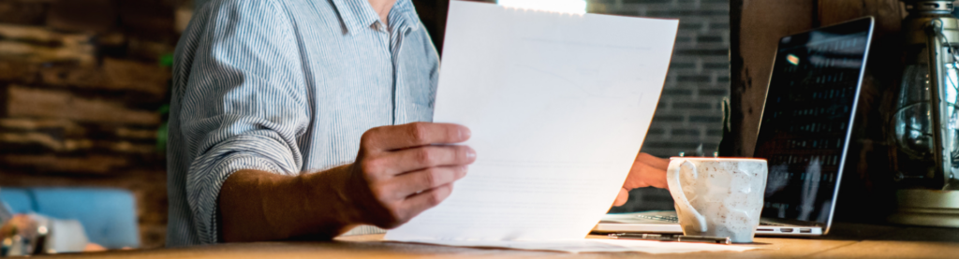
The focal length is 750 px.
Q1. Which of these two is further from the camera: the white coffee mug at (718,195), pixel (531,35)?
A1. white coffee mug at (718,195)

Q2. Which of these two is further from the camera: pixel (469,140), pixel (235,194)?
A2. pixel (235,194)

Q3. What's the depth of pixel (459,36) in this frame, in millimeters? Number only.
A3. 684

